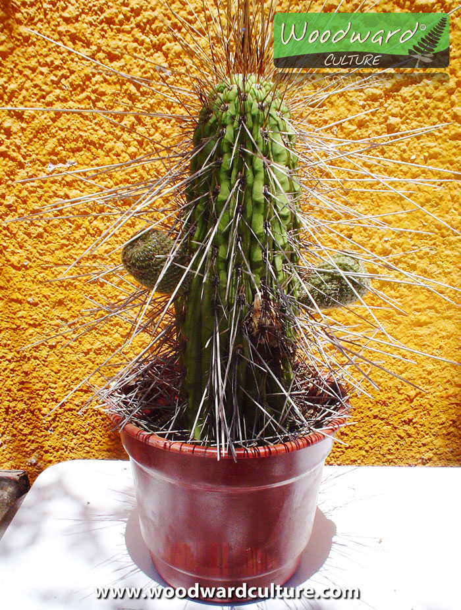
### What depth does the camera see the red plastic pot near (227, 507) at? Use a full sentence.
Relative to the camera, the red plastic pot near (227, 507) sits at a depth of 24 inches.

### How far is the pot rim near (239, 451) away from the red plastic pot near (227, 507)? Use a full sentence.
The actual distance between the pot rim near (239, 451) and the red plastic pot near (227, 507) is close to 2 inches.

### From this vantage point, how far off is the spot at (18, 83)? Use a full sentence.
The spot at (18, 83) appears at a camera distance of 35 inches.

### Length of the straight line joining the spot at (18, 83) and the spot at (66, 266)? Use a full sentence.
The Euclidean distance from the spot at (18, 83) to the spot at (66, 266) measures 10 inches.

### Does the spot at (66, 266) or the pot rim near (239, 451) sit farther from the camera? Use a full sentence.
Of the spot at (66, 266) and the pot rim near (239, 451), the more distant from the viewpoint is the spot at (66, 266).

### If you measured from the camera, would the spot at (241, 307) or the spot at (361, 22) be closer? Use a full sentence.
Between the spot at (241, 307) and the spot at (361, 22), the one closer to the camera is the spot at (241, 307).

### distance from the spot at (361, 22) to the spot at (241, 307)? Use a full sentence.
As the crow flies, the spot at (361, 22) to the spot at (241, 307) is 18 inches.

